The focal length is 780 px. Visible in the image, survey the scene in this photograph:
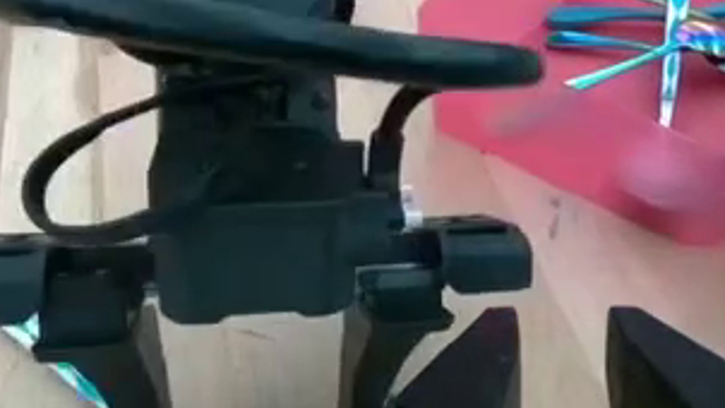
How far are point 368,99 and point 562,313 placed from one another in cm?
17.3

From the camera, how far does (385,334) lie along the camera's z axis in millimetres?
250

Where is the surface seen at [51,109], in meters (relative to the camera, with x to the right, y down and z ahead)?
(-0.162, -0.051, 0.445)

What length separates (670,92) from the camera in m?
0.42

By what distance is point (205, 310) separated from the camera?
0.643 feet

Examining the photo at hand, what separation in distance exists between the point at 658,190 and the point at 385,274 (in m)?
0.17

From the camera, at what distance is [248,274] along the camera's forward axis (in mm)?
194

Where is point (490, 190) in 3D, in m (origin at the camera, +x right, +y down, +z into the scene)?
(0.066, -0.007, 0.390)

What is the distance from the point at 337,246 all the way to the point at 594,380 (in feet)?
0.55

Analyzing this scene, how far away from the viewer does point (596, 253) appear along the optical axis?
358 mm

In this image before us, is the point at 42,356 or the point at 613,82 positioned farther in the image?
the point at 613,82

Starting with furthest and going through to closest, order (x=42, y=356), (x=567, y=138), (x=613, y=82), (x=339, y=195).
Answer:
(x=613, y=82) → (x=567, y=138) → (x=42, y=356) → (x=339, y=195)

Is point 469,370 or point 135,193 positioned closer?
point 469,370

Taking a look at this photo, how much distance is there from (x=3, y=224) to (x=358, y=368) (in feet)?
0.70

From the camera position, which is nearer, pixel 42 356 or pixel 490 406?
pixel 490 406

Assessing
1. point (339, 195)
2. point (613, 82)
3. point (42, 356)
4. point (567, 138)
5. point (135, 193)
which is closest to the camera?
point (339, 195)

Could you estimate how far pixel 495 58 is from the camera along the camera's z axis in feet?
0.45

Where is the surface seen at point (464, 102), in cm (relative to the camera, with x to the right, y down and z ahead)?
(5.3, -5.2, 39.5)

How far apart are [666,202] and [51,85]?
0.34 metres

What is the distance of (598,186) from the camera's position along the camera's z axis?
14.61 inches

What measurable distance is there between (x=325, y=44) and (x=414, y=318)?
0.13m

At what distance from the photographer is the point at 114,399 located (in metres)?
0.25

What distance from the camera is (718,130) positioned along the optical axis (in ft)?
1.35
